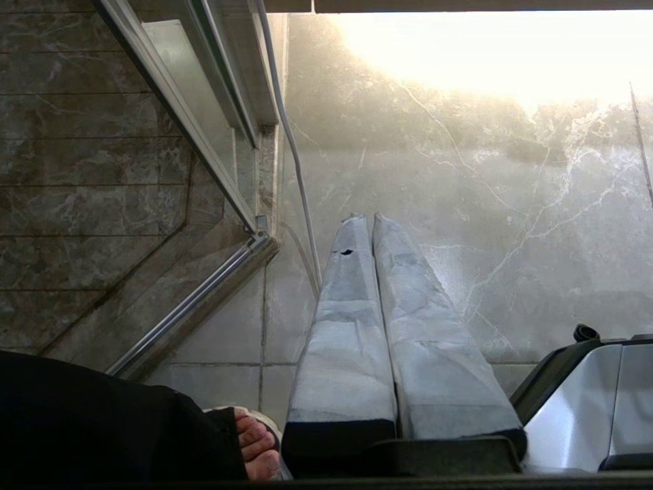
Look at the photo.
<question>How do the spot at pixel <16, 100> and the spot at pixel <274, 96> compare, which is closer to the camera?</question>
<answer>the spot at pixel <274, 96></answer>
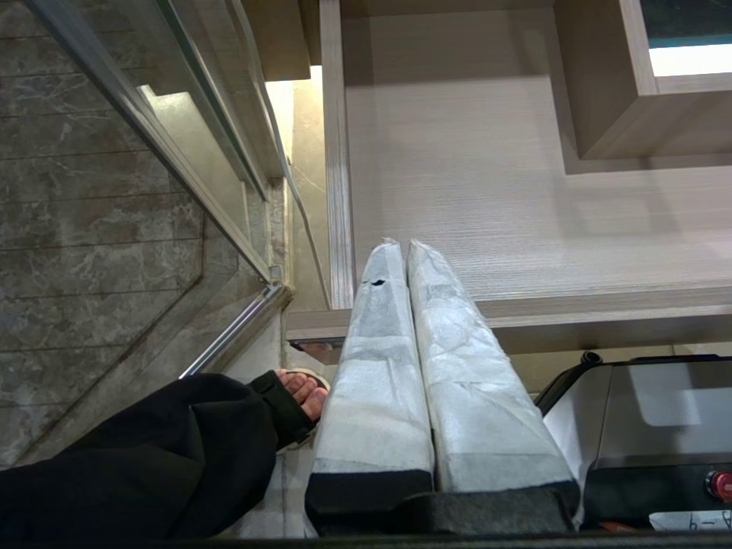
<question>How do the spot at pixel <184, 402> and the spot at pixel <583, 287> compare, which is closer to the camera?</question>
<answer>the spot at pixel <583, 287></answer>
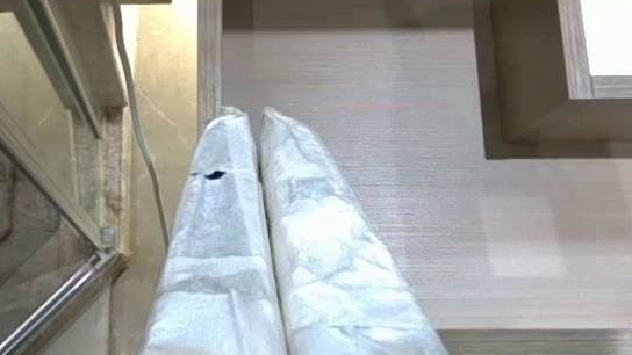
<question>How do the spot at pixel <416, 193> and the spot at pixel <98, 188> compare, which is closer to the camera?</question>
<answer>the spot at pixel <416, 193></answer>
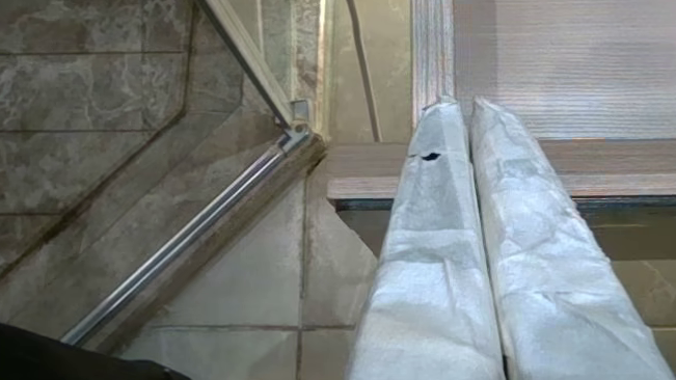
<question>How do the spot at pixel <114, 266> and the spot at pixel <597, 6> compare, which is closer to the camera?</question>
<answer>the spot at pixel <597, 6></answer>
